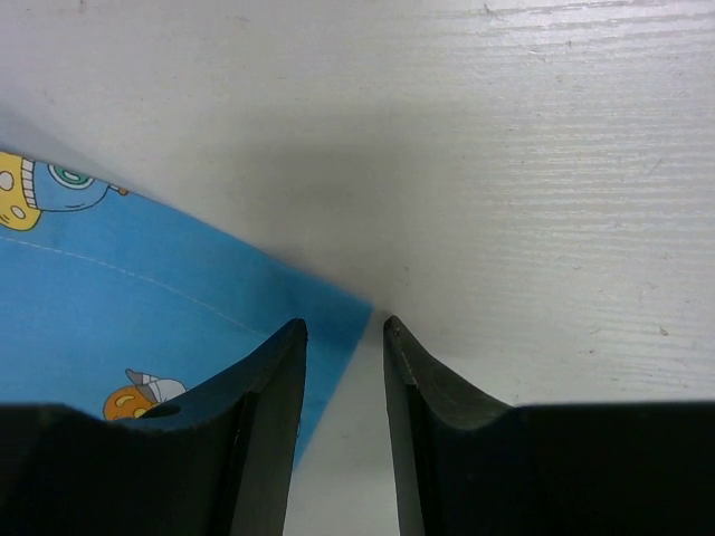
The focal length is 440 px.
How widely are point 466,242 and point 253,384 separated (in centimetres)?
7.5

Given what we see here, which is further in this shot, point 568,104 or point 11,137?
point 11,137

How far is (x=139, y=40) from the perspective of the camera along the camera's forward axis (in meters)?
0.129

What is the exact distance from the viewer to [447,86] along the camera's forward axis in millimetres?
118

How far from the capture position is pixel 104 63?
13.3 cm

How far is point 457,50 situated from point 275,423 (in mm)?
101

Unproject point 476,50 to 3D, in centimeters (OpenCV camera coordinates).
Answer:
(3.0, -5.7, 11.4)

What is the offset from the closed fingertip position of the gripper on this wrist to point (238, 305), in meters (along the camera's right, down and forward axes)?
(-0.037, -0.007, 0.005)

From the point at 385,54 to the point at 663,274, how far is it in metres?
0.098

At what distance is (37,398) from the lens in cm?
18.9

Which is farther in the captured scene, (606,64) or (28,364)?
(28,364)

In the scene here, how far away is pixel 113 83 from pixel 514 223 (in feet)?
0.423

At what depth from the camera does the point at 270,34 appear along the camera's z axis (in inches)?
4.79

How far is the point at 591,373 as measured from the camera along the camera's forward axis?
0.450ft

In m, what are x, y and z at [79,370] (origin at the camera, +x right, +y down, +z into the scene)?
(-0.114, 0.040, 0.179)

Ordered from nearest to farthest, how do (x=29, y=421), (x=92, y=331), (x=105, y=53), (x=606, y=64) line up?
(x=29, y=421)
(x=606, y=64)
(x=105, y=53)
(x=92, y=331)

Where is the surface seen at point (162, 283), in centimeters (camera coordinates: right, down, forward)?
(-7.0, 0.4, 15.6)

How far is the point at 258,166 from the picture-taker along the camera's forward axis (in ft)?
0.445

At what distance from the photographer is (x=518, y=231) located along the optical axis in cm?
12.7

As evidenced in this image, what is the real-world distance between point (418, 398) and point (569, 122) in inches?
3.28

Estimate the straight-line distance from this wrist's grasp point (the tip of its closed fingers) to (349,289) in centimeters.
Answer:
1.4

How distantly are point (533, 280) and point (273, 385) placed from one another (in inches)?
3.25

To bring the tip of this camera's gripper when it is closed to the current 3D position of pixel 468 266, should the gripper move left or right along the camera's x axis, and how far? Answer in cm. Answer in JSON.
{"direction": "right", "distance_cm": 3.8}

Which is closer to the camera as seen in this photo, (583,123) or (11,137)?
(583,123)

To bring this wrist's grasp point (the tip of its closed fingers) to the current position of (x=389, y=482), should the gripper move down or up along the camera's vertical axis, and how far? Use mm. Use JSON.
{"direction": "down", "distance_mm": 63}

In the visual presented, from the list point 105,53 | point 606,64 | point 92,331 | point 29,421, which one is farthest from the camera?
point 92,331

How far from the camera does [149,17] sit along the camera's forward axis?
126 millimetres
